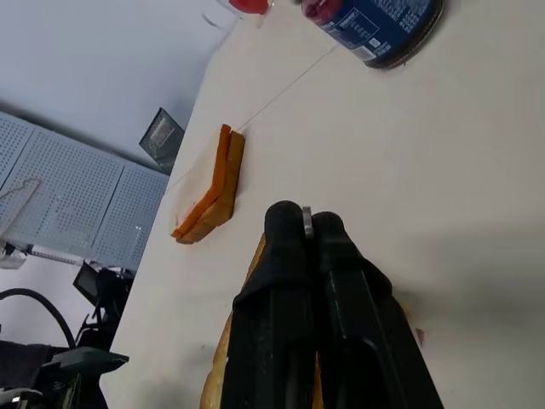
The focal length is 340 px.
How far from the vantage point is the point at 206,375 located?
268 mm

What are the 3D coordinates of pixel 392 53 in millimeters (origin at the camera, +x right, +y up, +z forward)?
(72, 88, 193)

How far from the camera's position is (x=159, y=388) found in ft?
1.134

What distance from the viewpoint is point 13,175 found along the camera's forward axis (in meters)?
1.313

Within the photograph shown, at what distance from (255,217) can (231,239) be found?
1.69 inches

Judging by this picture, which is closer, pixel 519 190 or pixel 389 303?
pixel 389 303

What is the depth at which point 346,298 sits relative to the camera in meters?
0.062

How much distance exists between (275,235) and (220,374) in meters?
0.163

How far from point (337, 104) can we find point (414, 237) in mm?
135

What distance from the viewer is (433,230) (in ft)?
0.460

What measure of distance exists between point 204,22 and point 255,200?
65.3 centimetres

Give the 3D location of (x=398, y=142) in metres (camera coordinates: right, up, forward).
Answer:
(0.070, 0.033, 0.178)

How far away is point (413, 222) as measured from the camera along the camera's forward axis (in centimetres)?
15.0

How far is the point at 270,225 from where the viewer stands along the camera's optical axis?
9.0cm

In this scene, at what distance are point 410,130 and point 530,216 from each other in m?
0.077

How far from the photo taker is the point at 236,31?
2.391 feet

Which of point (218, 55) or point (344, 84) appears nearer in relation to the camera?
point (344, 84)

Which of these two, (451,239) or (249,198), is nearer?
(451,239)

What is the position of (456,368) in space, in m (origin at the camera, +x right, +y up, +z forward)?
(0.064, -0.056, 0.113)

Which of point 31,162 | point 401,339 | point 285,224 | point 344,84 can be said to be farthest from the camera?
point 31,162

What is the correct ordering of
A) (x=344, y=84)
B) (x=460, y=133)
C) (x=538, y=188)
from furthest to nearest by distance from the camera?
(x=344, y=84), (x=460, y=133), (x=538, y=188)

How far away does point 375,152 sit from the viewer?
19.1 centimetres

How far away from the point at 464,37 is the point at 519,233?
109 millimetres
